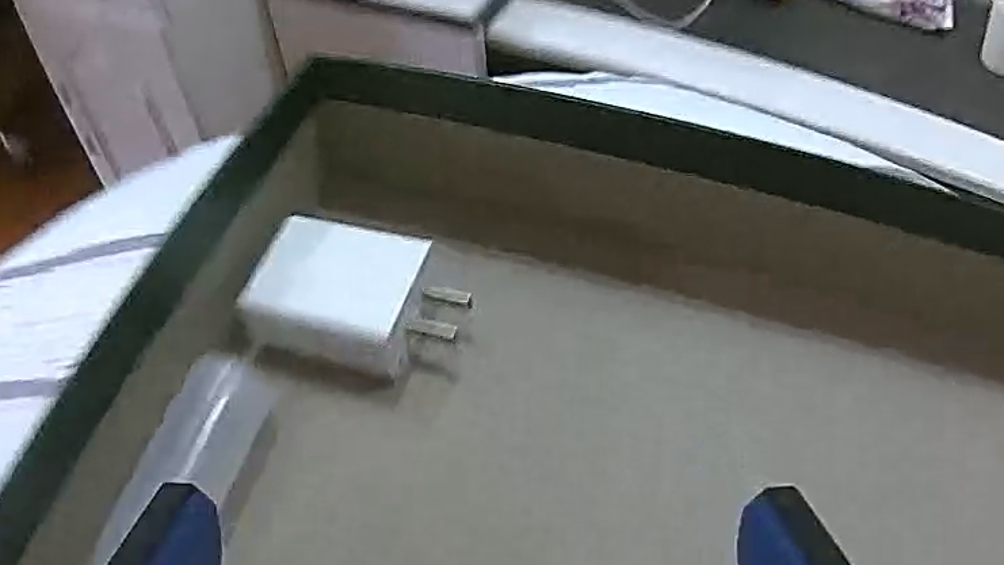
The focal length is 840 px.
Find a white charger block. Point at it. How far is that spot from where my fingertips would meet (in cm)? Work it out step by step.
Where the fingertips would meet: pixel (481, 513), depth ≈ 12.9 cm
White charger block: pixel (335, 293), depth ≈ 24.3 cm
Ahead = object depth − fingertip depth = 24.3 − 12.9 = 11.4 cm
Right of the fingertips ≈ -4.2 cm
Down from the fingertips ≈ -3.4 cm
Distance = √(ahead² + right² + down²) = √(11.4² + (-4.2)² + (-3.4)²) = 12.6 cm
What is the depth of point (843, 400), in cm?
23.4
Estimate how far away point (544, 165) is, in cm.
26.0
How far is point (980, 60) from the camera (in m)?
0.815
